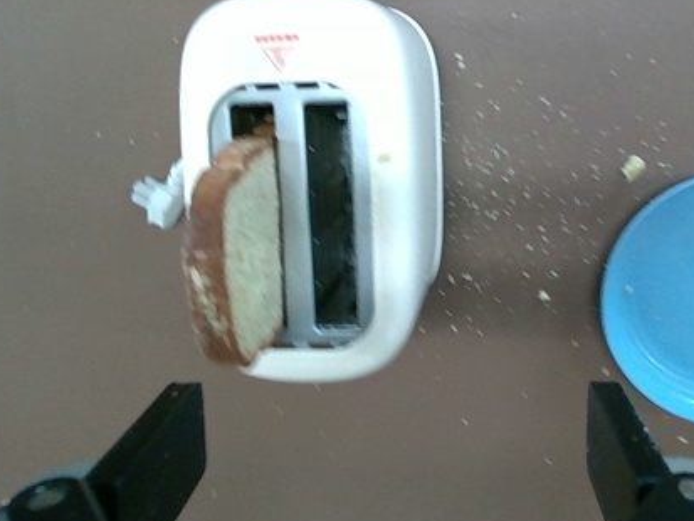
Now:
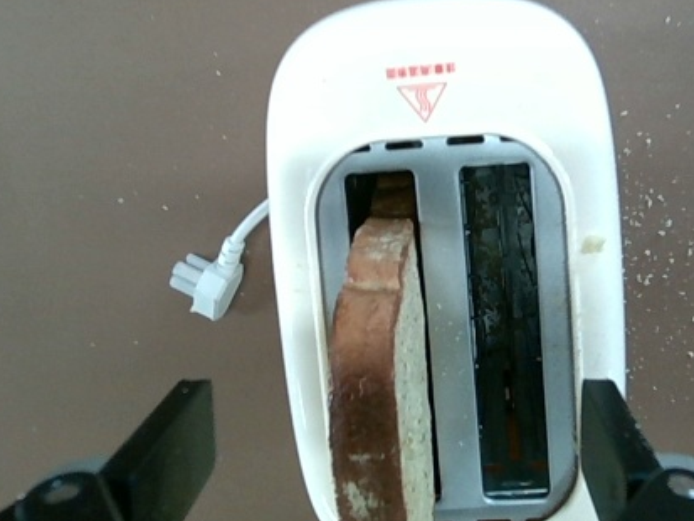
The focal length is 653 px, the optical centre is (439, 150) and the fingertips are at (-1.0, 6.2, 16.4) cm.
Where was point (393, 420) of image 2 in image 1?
[221, 237]
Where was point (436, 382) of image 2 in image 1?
[286, 247]
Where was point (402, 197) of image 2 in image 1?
[268, 123]
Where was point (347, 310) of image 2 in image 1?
[205, 175]
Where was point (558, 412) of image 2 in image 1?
[365, 272]
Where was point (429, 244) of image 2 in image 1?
[283, 154]
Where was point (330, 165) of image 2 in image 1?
[219, 98]
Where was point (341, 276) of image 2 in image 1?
[213, 162]
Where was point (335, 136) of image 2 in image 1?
[223, 79]
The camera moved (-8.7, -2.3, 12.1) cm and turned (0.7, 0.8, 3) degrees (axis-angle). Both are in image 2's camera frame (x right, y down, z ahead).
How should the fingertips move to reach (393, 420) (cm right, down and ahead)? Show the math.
In image 1: (221, 237)
Lens distortion: small
Without the rotation = (221, 237) rotated by (-0.7, -0.8, -3) degrees = (216, 257)
Disparity in x = 216 - 393 = -177 px
Pixels from centre = 216 - 439 = -223 px
Depth = (focal length * move right - pixels from centre * move ahead) / disparity = (653 * (-8.7) - (-223) * 12.1) / (-177) = (-5681.1 - (-2698.3)) / (-177) = -2982.8 / (-177) = 16.9 cm
Right of the camera = (x - centre x) * depth / focal length = (393 - 439) * 16.9 / 653 = -1.2 cm
Down from the camera = (y - centre y) * depth / focal length = (420 - 150) * 16.9 / 653 = 7.0 cm
Offset = (right, down, depth) - fingertips = (-1.2, 7.0, 16.9) - (-1.0, 6.2, 16.4) = (-0.2, 0.8, 0.5) cm
Between the fingers? yes
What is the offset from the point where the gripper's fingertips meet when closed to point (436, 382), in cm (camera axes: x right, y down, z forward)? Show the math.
In image 1: (286, 247)
Lens distortion: small
Without the rotation = (286, 247) rotated by (-0.7, -0.8, -3) degrees = (282, 264)
Disparity in x = 282 - 436 = -154 px
Pixels from centre = 282 - 439 = -157 px
Depth = (focal length * move right - pixels from centre * move ahead) / disparity = (653 * (-8.7) - (-157) * 12.1) / (-154) = (-5681.1 - (-1899.7)) / (-154) = -3781.4 / (-154) = 24.6 cm
Right of the camera = (x - centre x) * depth / focal length = (436 - 439) * 24.6 / 653 = -0.1 cm
Down from the camera = (y - centre y) * depth / focal length = (382 - 150) * 24.6 / 653 = 8.7 cm
Offset = (right, down, depth) - fingertips = (-0.1, 8.7, 24.6) - (-1.0, 6.2, 16.4) = (0.9, 2.5, 8.2) cm
Between the fingers? no
